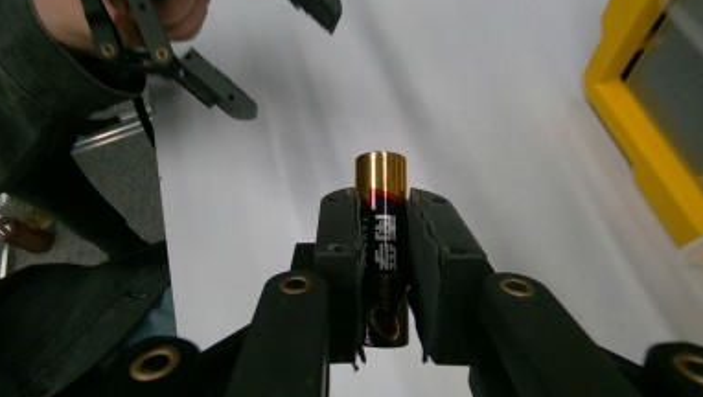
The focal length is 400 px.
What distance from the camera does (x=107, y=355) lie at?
12.94 inches

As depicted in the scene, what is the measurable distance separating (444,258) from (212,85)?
5.92 inches

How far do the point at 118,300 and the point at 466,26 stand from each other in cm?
39.0

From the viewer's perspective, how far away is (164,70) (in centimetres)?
18.5

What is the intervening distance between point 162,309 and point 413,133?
0.886 feet

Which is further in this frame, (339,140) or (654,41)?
(339,140)

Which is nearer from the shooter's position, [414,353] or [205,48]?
[414,353]

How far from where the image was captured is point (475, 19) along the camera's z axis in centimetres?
33.4

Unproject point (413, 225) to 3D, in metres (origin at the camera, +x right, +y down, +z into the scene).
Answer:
(0.014, 0.006, 0.093)

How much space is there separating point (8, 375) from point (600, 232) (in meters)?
0.44

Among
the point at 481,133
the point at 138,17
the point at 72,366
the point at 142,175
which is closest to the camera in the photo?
the point at 138,17

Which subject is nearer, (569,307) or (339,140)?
(569,307)

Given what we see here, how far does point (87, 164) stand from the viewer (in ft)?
3.83

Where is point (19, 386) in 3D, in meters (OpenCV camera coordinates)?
(-0.256, 0.145, 0.303)

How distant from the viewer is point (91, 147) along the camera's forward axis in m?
1.19

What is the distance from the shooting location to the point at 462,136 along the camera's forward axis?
0.29 meters

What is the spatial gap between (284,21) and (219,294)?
9.93 inches

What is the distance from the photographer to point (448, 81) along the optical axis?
31.2cm

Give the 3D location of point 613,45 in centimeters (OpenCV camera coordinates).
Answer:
(15.5, -9.1, 23.7)

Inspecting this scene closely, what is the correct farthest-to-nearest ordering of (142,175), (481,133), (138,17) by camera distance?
1. (142,175)
2. (481,133)
3. (138,17)

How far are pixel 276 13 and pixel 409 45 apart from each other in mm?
134

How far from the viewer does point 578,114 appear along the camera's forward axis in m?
0.28

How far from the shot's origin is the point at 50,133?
27.5 cm
